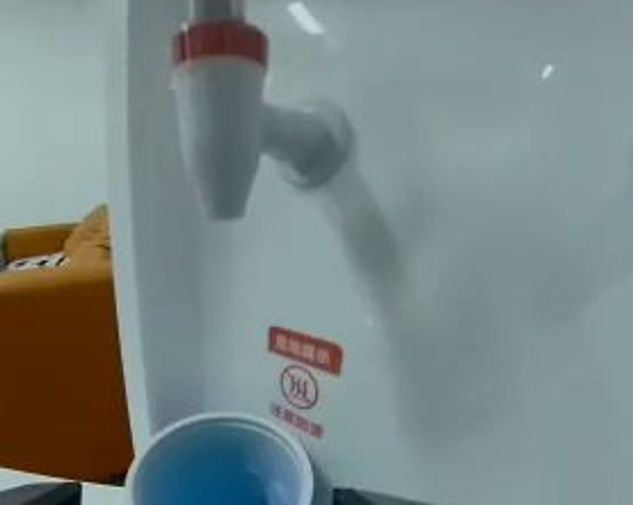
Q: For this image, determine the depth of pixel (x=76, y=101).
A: 1.9 m
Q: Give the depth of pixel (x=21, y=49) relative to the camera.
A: 1.7 m
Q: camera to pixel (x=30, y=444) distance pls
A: 0.3 m
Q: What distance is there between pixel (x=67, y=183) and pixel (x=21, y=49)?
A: 1.0 m
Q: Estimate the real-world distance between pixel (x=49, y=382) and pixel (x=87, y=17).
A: 2.7 m
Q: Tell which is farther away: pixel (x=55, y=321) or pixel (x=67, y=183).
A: Pixel (x=67, y=183)
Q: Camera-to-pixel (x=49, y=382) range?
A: 0.4 m
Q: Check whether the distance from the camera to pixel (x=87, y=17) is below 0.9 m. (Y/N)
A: N
